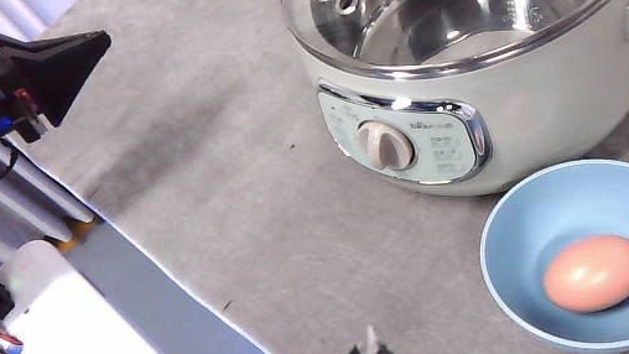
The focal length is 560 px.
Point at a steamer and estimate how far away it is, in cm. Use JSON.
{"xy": [485, 93], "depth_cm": 30.4}
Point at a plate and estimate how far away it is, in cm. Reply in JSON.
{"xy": [510, 246], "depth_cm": 35.5}
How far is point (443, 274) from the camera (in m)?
0.395
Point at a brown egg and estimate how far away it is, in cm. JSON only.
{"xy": [596, 272], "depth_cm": 32.6}
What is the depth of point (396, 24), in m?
0.445
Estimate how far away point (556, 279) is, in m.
0.338
